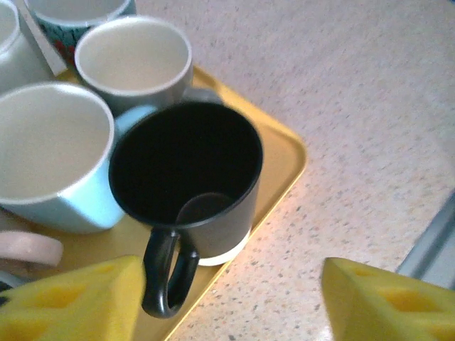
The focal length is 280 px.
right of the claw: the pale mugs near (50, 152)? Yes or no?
No.

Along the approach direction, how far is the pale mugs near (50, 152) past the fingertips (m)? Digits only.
0.111

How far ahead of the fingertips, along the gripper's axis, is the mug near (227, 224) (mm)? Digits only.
51

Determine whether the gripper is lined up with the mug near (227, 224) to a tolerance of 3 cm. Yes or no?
Yes.

